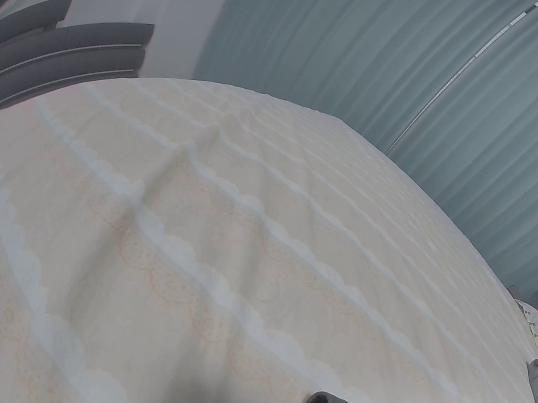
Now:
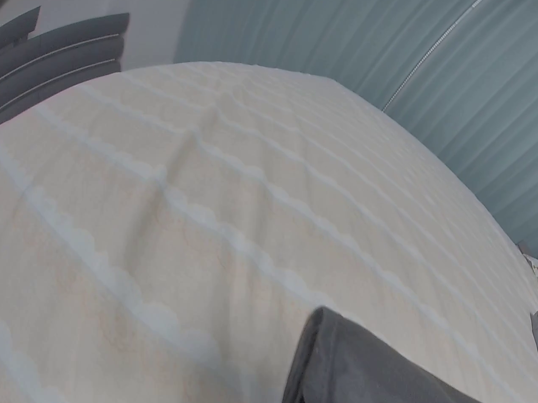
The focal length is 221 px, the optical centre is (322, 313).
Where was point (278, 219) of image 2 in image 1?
[273, 264]
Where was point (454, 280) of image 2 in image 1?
[460, 337]
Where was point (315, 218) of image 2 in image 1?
[318, 264]
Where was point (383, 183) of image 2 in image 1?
[389, 227]
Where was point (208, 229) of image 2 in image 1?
[182, 271]
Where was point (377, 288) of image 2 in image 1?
[386, 354]
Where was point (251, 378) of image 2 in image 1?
out of view
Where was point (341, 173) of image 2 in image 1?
[347, 213]
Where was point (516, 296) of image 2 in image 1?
[514, 345]
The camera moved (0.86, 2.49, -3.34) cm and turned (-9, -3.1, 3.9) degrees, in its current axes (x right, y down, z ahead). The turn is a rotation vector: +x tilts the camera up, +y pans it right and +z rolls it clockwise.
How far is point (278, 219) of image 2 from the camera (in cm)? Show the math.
Same point in image 1: (273, 264)
Lens distortion: too large to triangulate
Depth: about 17.4 cm
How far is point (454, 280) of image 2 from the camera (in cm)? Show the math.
Same point in image 1: (460, 337)
Lens distortion: too large to triangulate
Depth: about 29.1 cm
